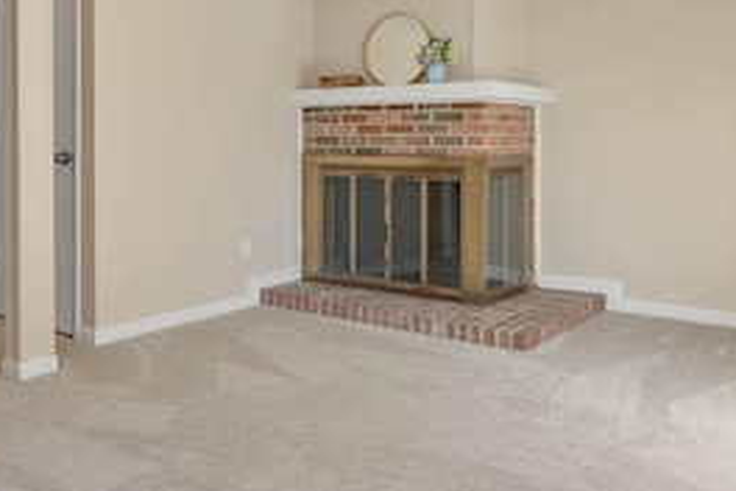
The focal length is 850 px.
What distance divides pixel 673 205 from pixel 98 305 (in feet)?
10.1

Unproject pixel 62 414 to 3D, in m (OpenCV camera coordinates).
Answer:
(-1.10, 0.60, 3.05)

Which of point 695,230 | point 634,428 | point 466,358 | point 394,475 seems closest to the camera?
point 394,475

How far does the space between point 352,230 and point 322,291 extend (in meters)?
0.43

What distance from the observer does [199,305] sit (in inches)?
185

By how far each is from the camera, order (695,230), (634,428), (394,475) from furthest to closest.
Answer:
(695,230) > (634,428) > (394,475)

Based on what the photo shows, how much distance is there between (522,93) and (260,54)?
5.03 ft

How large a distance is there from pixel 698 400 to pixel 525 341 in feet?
2.76

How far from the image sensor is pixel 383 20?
498 cm

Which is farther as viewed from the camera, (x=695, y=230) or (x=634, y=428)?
(x=695, y=230)

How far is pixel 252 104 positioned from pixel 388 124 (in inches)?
32.0

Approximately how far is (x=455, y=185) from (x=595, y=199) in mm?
870

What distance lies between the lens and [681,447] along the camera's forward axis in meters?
2.96

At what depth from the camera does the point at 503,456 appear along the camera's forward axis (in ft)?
9.27

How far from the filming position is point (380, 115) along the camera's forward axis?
196 inches

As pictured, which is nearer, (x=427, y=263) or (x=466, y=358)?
(x=466, y=358)

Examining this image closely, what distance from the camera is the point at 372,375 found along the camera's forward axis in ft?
12.0

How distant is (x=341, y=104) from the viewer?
508 centimetres

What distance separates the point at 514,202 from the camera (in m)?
5.06

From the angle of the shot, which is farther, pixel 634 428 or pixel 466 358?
pixel 466 358

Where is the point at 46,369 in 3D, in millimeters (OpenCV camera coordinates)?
(-1365, 516, 3553)

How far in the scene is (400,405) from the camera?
329cm

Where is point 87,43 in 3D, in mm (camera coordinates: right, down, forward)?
(-1391, -1001, 4016)
